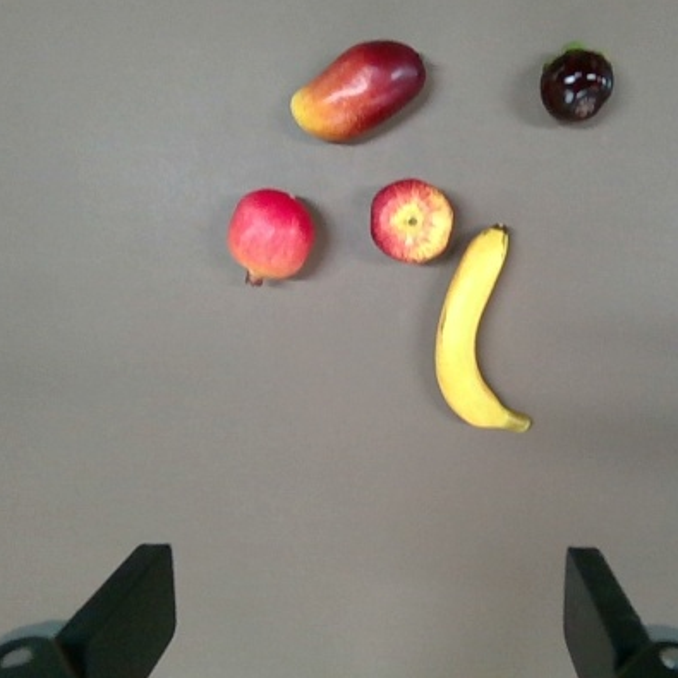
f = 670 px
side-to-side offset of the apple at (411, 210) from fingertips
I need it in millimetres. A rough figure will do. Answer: 10 millimetres right.
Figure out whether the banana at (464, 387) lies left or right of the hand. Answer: Right.
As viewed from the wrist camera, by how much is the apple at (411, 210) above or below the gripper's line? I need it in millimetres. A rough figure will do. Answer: 128 millimetres up.
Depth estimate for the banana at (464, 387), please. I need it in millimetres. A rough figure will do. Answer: 603 millimetres.
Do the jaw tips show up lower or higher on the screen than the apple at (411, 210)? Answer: Lower.
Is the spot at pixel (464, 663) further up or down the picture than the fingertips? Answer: Down.
